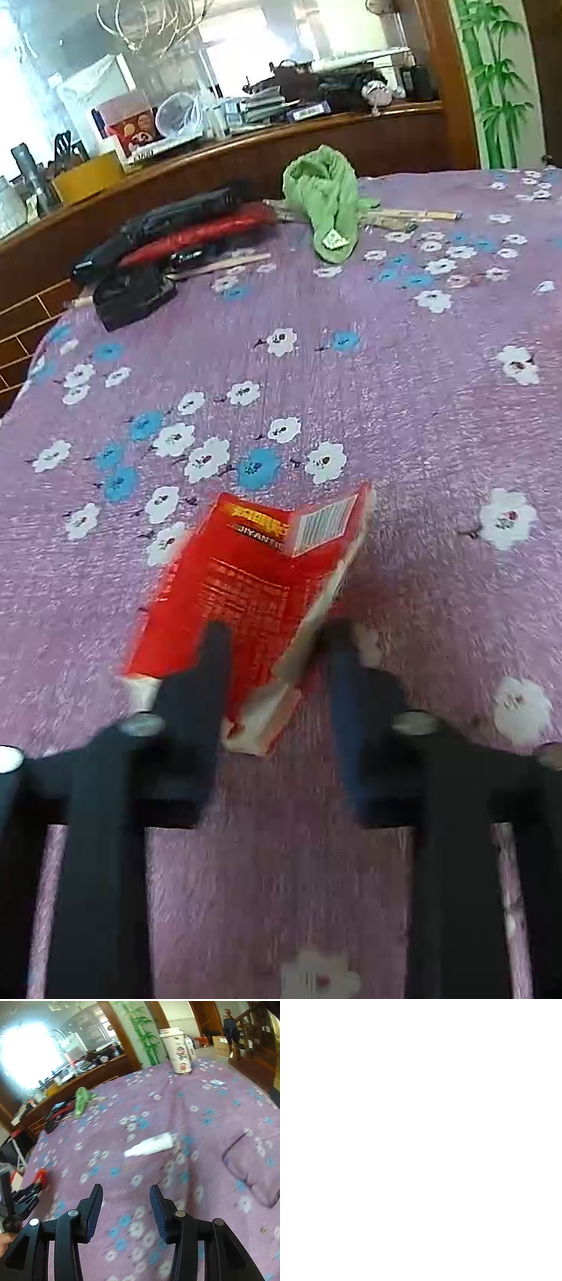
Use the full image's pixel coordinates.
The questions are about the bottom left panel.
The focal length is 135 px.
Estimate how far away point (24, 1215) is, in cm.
19.5
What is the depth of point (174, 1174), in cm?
21.5
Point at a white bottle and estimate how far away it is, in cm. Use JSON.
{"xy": [150, 1147], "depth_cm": 24.8}
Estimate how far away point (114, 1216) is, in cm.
21.6
